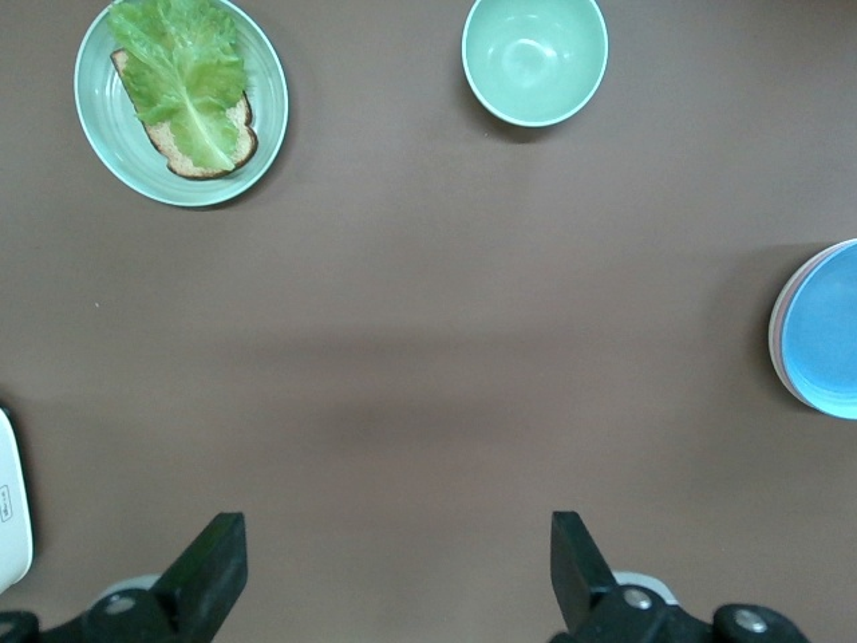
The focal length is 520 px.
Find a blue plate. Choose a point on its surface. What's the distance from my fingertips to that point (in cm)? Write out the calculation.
Where the fingertips would meet: at (400, 523), depth ~ 16.4 cm
Blue plate: at (820, 320), depth ~ 56.8 cm
Forward = object depth - fingertip depth = 56.8 - 16.4 = 40.4 cm
Right of the fingertips ~ 43.8 cm
Down from the fingertips ~ -6.9 cm
Straight-line distance = sqrt(forward**2 + right**2 + down**2) = sqrt(40.4**2 + 43.8**2 + (-6.9)**2) = 60.0 cm
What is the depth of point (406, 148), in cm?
53.2
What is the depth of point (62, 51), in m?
0.51
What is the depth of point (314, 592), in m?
0.62
